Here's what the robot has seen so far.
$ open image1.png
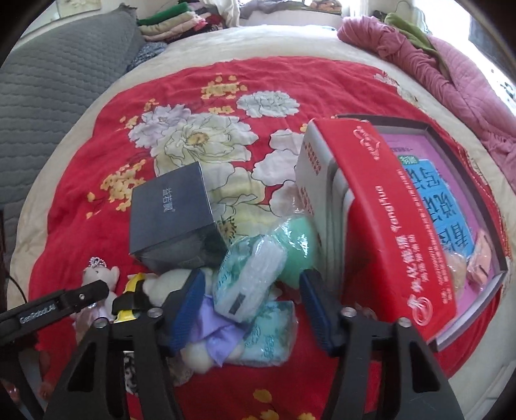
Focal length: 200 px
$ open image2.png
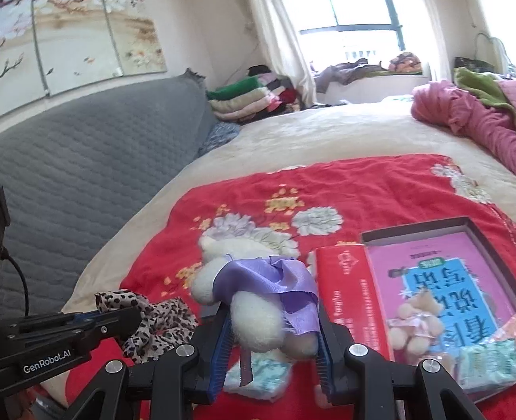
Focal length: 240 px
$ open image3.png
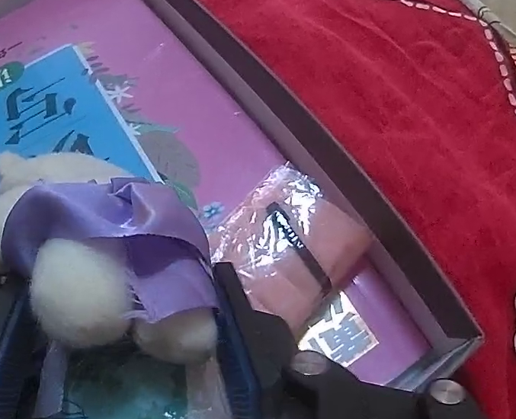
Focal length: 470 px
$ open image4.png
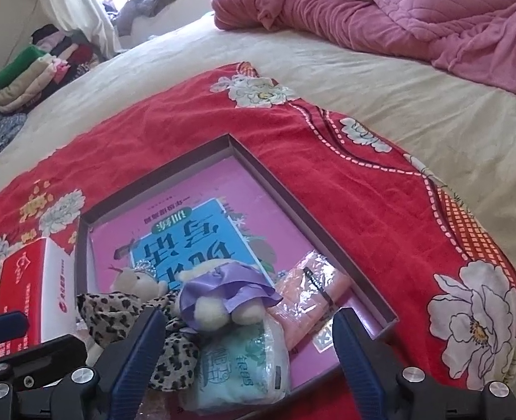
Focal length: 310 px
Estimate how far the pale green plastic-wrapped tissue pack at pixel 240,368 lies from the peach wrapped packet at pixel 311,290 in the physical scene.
~8.2cm
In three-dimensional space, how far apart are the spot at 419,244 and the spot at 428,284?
~4.6cm
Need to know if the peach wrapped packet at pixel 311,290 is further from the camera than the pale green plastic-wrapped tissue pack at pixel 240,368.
yes
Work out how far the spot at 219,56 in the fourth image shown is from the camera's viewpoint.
~80.8cm
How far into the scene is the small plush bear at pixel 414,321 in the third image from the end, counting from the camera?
~20.2cm
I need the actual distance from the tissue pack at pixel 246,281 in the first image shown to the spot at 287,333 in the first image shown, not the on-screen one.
~5.9cm
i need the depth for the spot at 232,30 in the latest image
~105.3cm
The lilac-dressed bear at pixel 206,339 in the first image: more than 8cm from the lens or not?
yes
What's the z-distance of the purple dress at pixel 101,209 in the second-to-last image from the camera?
~9.8cm
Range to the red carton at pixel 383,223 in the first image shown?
~9.6cm
